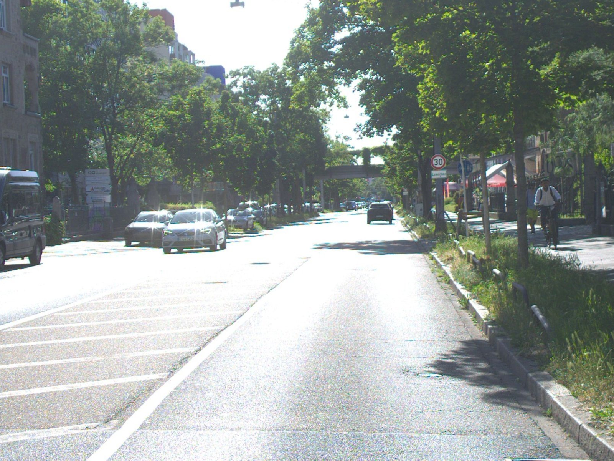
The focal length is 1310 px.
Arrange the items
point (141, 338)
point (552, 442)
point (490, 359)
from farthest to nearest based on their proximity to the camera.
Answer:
point (141, 338), point (490, 359), point (552, 442)

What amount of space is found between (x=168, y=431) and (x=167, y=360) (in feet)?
12.3

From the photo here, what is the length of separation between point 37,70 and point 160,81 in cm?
1211

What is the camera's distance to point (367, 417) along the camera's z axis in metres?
9.76

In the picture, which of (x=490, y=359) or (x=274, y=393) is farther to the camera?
(x=490, y=359)

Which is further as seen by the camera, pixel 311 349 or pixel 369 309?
pixel 369 309

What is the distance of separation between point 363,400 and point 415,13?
985 centimetres

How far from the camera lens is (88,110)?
253 ft

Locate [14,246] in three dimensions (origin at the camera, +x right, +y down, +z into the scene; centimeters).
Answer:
(-760, 42, 3431)

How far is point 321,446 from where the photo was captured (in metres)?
8.38

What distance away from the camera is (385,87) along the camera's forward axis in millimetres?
56393

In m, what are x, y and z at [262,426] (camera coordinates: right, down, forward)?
(-0.31, 1.37, 9.26)

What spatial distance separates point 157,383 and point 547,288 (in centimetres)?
594

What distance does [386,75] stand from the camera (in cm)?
5034

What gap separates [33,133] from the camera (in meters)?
64.9

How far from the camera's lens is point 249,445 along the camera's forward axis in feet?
29.0

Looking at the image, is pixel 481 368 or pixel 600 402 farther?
pixel 481 368

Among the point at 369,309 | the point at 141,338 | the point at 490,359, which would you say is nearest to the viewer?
the point at 490,359

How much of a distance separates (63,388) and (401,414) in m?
3.01

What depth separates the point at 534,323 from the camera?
13.5 metres

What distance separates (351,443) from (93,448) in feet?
5.46

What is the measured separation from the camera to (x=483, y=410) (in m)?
10.2

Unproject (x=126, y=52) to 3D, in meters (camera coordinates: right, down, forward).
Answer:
(-10.88, -10.69, 79.58)
